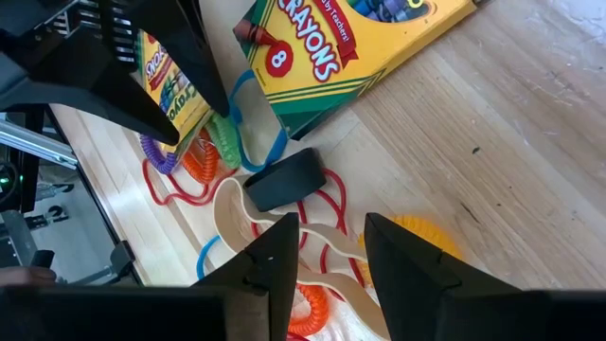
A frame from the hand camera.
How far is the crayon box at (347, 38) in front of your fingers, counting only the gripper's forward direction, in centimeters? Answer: 4.7 cm
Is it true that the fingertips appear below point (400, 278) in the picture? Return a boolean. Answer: false
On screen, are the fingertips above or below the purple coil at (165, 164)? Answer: below
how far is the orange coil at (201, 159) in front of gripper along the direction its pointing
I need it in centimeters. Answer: 11.4 cm
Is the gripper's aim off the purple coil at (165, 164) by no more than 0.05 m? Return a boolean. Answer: false
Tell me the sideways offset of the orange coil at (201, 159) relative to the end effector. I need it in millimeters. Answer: left by 84 mm
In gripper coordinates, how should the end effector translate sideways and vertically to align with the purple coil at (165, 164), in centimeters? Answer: left by 12.4 cm, down by 2.7 cm
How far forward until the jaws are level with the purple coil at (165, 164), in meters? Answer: 0.141 m
